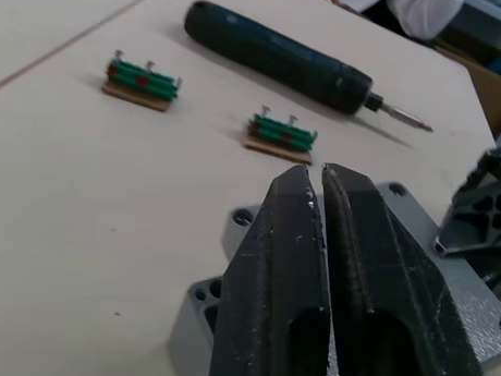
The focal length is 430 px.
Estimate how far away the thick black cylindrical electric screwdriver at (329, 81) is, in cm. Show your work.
Physical span ≈ 23.3 cm
Edges: (186, 14), (431, 129)
Span in the image = √((431 − 186)² + (129 − 14)²) = 271 px
Distance = focal length × physical span / span in the image = 430 × 23.3 / 271 = 37.0 cm
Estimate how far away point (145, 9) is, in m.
0.385
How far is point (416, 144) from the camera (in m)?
0.387
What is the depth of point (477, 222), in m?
0.161
